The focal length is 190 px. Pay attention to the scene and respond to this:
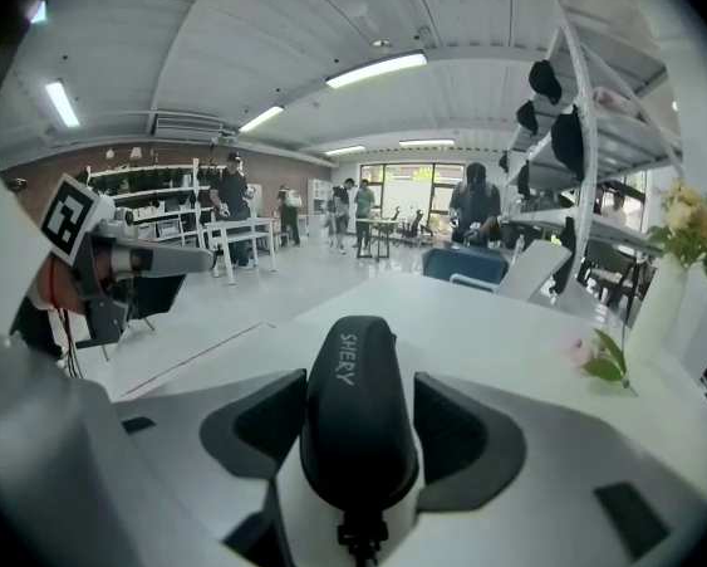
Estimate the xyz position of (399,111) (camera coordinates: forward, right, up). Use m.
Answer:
(2.858, 0.878, 3.369)

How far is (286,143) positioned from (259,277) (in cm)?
425.9

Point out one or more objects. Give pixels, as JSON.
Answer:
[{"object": "long black case", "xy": [353, 410]}]

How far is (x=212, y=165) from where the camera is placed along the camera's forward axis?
308.4 centimetres

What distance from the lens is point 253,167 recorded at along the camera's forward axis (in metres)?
4.288

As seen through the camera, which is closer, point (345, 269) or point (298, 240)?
point (345, 269)

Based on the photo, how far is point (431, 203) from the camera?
488.9 cm

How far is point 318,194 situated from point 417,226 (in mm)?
3078

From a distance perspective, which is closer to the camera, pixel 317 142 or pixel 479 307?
pixel 479 307

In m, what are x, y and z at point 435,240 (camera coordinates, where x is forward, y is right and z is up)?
(5.206, 2.399, 1.257)

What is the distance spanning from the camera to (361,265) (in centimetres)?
344.6

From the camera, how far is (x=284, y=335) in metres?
0.253

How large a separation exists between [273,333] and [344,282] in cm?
241.2

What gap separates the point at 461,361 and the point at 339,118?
4.778 meters

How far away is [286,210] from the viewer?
4261 mm

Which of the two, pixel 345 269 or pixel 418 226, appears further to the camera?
pixel 418 226

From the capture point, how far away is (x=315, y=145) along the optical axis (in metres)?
4.447

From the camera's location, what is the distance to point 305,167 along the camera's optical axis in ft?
16.710
